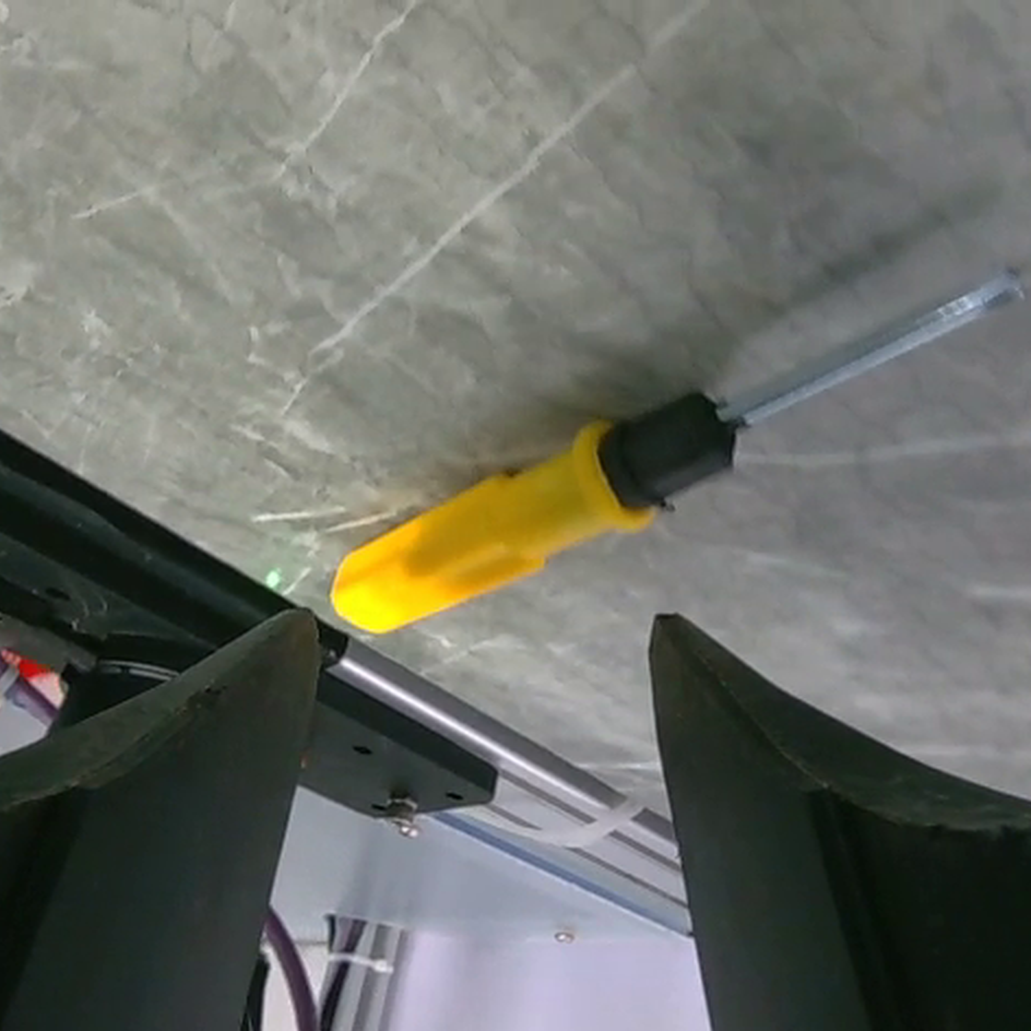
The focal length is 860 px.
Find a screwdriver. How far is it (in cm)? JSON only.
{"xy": [494, 534], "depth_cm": 15.5}
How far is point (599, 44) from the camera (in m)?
0.098
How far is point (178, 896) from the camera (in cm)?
8.7
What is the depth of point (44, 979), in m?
0.065
